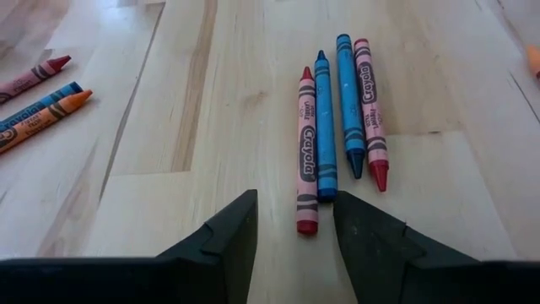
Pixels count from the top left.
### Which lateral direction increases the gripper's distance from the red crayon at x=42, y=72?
right

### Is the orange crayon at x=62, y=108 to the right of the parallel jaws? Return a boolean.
false

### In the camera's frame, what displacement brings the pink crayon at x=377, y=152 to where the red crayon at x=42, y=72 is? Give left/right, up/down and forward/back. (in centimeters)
left by 19.9 centimetres; up by 5.4 centimetres; forward by 6.1 centimetres

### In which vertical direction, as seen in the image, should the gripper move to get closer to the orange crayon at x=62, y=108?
up

